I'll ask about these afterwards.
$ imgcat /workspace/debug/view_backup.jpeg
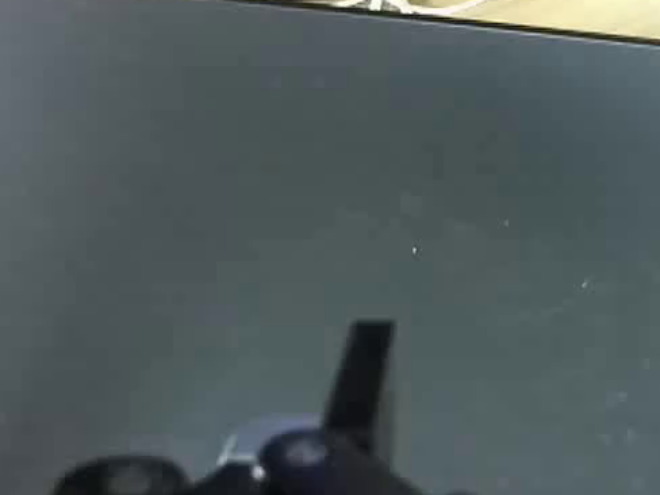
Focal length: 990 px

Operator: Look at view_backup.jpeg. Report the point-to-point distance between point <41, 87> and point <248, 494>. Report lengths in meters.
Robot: I get 0.528 m.
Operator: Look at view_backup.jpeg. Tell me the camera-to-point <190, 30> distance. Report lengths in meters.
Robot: The depth is 0.571 m.
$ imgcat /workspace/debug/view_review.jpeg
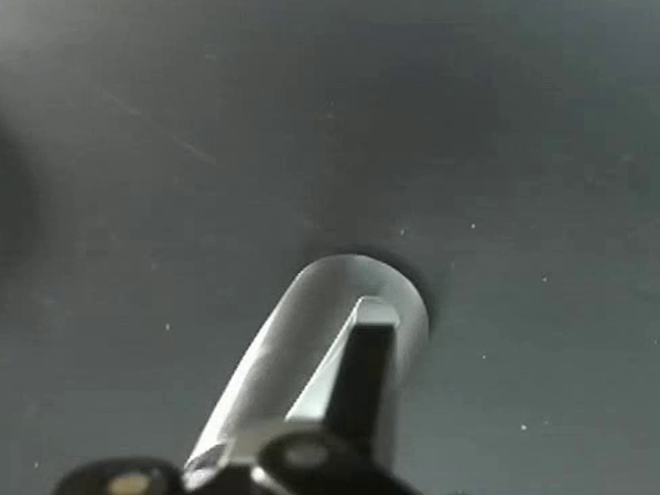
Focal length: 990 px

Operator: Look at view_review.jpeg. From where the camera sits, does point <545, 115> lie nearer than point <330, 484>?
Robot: No
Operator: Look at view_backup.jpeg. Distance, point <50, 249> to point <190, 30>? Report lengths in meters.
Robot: Roughly 0.167 m in a straight line.
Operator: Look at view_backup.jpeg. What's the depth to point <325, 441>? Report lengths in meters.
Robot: Looks like 0.119 m.
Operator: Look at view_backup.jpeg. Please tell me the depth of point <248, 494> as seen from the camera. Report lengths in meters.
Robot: Estimated at 0.116 m.
